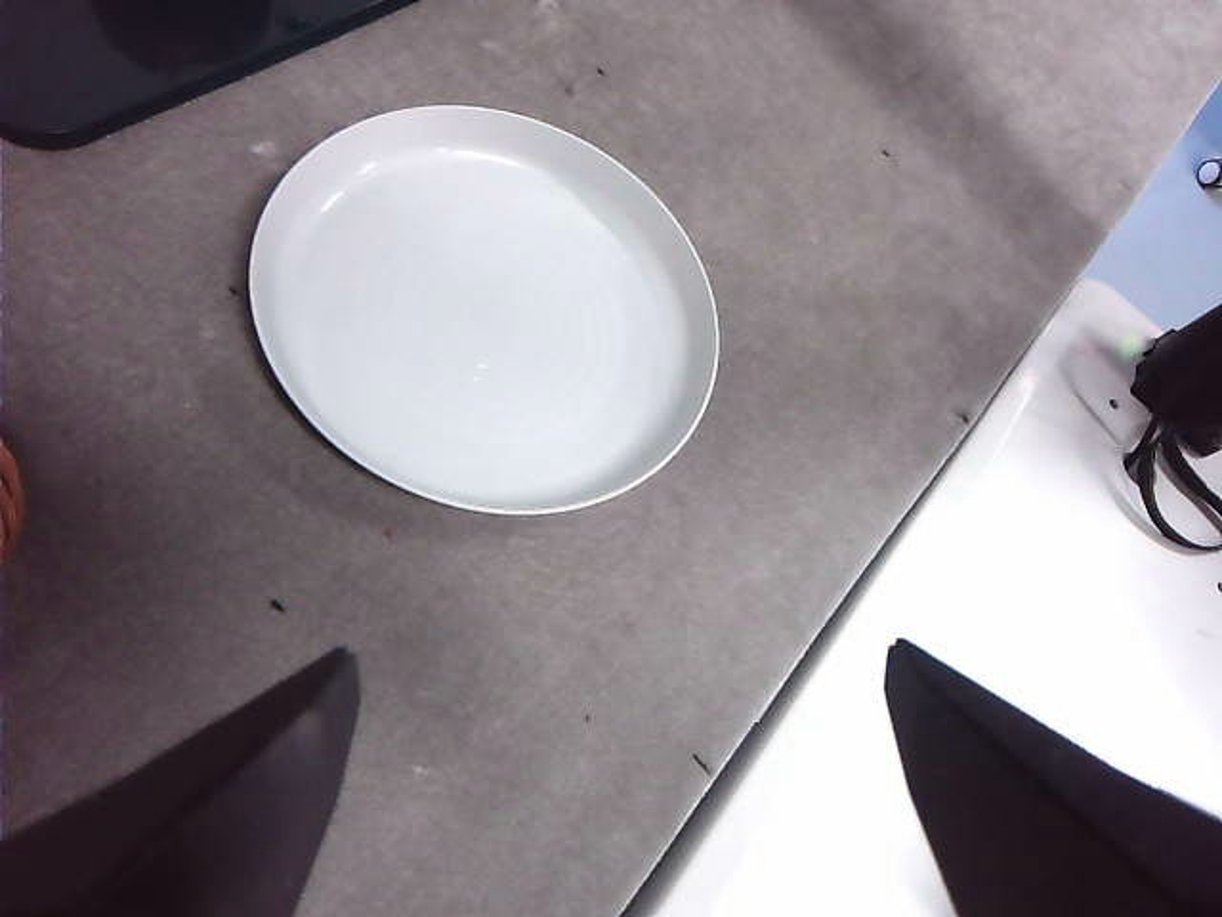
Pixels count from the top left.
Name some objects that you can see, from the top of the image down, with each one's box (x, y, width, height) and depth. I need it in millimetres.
black tray: [0, 0, 412, 149]; 334 mm
white plate: [250, 107, 468, 407]; 356 mm
black strapped device: [1125, 306, 97, 244]; 469 mm

